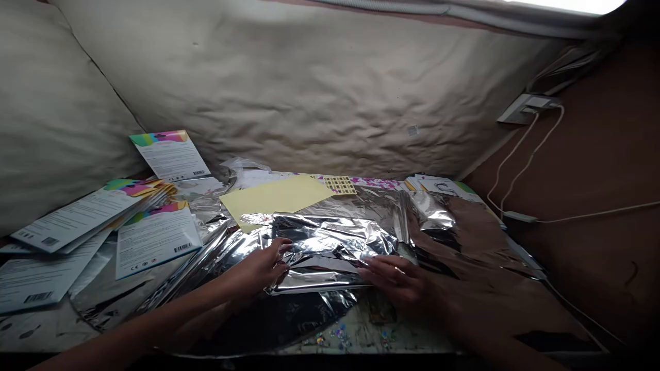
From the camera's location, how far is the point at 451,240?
449mm

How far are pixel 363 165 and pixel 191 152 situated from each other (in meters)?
0.606

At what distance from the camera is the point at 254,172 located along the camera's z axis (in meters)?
0.625

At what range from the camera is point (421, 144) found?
1.811ft

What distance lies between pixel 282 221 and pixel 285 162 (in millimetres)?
314

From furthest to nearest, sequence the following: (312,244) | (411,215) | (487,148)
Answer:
(487,148)
(411,215)
(312,244)

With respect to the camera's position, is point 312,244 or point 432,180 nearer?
point 312,244

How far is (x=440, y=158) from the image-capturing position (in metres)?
0.618

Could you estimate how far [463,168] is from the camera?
0.666 meters

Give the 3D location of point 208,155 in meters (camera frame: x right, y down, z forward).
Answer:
(-0.416, -0.145, 0.589)

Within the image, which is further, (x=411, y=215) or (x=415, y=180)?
(x=415, y=180)

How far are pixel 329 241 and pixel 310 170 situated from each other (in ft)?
1.206

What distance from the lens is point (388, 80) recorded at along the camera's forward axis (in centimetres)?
40.2

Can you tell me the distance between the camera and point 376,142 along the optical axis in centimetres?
54.8

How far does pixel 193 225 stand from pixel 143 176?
347mm

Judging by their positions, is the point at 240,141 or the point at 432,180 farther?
the point at 432,180

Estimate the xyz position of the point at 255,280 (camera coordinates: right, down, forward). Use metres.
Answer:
(-0.109, 0.205, 0.262)

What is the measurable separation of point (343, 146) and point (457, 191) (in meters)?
0.468

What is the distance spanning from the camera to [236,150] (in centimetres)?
58.5

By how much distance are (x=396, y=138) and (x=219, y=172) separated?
0.664 metres

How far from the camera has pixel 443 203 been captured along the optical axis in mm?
535

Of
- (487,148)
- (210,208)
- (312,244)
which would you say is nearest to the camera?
(312,244)

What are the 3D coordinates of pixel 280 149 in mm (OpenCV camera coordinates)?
(-149, -170, 577)
